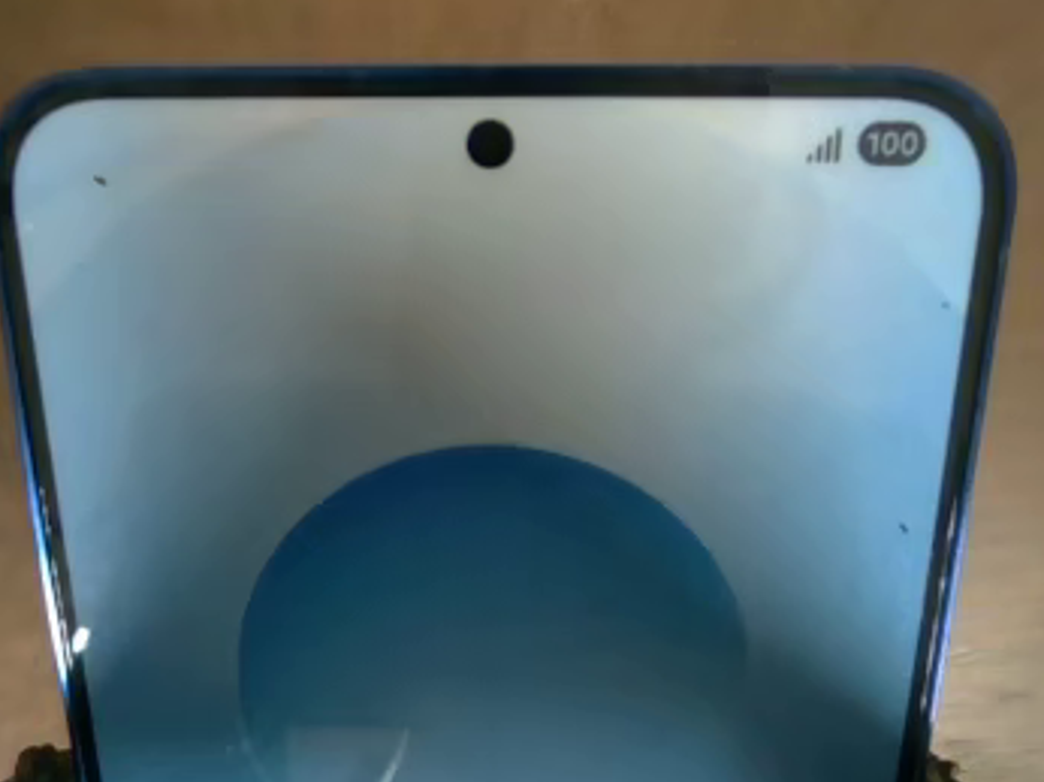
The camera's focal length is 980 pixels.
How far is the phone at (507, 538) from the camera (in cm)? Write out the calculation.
True span ≈ 7.4 cm
Opposite edges: (40, 538), (961, 538)
Span in pixels = 961 - 40 = 921 px
Distance from the camera = focal length * true span / span in pixels = 980 * 7.4 / 921 = 7.9 cm
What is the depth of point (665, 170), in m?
0.070
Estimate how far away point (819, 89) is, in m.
0.068
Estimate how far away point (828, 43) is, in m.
0.214
